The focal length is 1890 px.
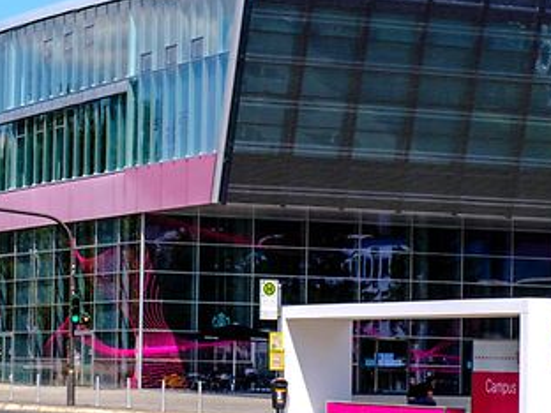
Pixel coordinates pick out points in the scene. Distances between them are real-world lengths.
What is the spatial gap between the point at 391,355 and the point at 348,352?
2220 centimetres

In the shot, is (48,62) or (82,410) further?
(48,62)

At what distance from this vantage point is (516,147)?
227 ft

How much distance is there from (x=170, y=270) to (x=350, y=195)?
7242mm

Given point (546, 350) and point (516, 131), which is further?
point (516, 131)

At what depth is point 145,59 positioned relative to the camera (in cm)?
6895

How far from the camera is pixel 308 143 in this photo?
65.4 m

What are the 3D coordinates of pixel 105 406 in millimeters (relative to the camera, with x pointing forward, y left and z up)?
(57942, 5221, -6143)

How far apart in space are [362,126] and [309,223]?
592 centimetres

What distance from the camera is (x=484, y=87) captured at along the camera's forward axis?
221 feet

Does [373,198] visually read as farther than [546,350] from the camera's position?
Yes

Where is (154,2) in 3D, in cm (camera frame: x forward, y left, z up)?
(6785, 435, 735)

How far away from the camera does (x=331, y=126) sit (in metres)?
65.5

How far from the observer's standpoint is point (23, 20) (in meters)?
77.8

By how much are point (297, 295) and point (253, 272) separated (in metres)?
2.06

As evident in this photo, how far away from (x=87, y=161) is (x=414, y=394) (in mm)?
28328

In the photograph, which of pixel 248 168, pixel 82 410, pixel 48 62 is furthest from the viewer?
pixel 48 62

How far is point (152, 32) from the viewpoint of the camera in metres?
68.2

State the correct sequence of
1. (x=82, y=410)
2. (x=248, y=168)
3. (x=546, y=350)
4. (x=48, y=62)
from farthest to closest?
(x=48, y=62)
(x=248, y=168)
(x=82, y=410)
(x=546, y=350)

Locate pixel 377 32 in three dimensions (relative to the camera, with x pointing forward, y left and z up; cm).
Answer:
(6466, -345, 593)

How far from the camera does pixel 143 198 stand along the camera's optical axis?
2713 inches

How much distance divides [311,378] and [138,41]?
24.1 m

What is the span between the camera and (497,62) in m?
67.0
